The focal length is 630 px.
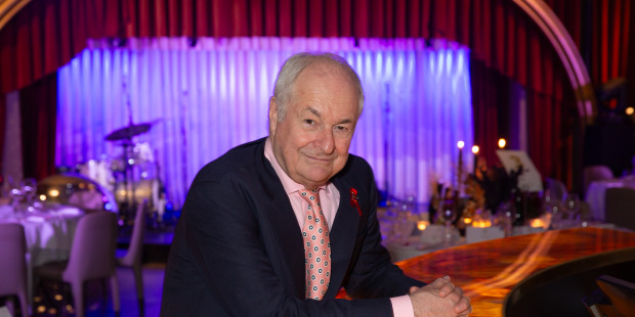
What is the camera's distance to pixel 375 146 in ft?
30.9

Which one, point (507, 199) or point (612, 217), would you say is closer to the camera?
point (507, 199)

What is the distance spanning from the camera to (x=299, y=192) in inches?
66.7

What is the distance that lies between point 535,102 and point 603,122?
1.14 meters

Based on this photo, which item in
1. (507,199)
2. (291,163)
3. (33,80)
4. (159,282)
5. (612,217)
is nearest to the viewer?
(291,163)

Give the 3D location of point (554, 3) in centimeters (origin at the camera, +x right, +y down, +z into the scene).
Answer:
(344, -225, 910)

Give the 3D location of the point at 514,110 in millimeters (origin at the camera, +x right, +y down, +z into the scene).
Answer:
(2974, -718, 9453)

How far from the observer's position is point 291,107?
1.57 meters

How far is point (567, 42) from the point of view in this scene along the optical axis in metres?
8.61

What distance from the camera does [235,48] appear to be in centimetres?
930

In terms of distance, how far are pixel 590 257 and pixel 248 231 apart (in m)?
1.19

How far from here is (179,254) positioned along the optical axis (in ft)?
5.21

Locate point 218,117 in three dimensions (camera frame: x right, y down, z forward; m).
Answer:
(-1.48, -0.62, 9.36)

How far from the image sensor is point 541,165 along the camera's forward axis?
30.5 feet

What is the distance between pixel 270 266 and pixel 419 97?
320 inches

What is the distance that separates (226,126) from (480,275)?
7.85 m

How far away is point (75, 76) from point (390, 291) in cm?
855

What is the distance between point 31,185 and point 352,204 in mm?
4663

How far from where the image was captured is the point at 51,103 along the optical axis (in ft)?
29.6

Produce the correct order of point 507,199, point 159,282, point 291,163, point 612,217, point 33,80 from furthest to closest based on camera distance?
point 33,80
point 159,282
point 612,217
point 507,199
point 291,163

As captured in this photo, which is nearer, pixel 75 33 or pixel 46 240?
pixel 46 240

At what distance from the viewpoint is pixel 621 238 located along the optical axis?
236cm

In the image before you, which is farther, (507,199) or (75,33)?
(75,33)
